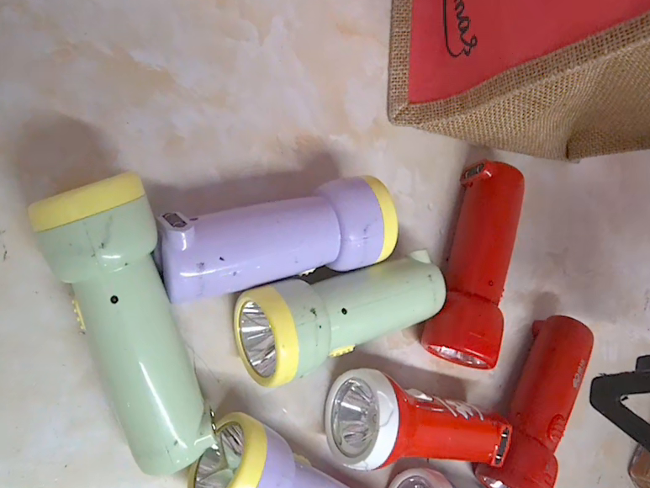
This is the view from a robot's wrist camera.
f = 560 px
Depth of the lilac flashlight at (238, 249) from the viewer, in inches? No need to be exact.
The camera is 10 in from the lilac flashlight at (238, 249).
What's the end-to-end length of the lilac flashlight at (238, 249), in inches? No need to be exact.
Best guess, 5 in.
